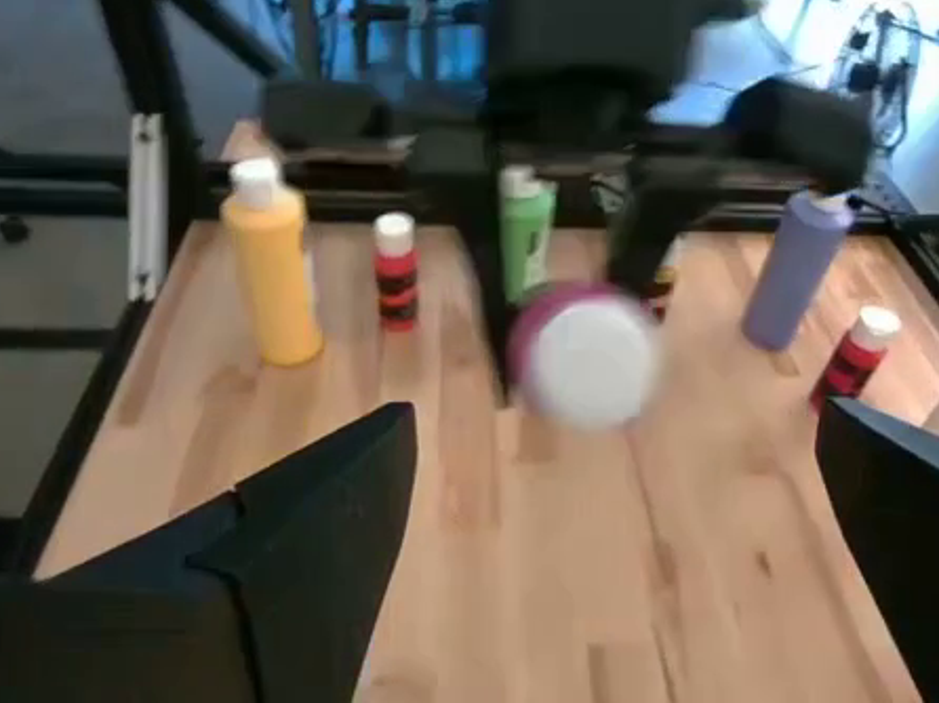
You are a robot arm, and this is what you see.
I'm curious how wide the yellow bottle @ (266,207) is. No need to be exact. 43 millimetres
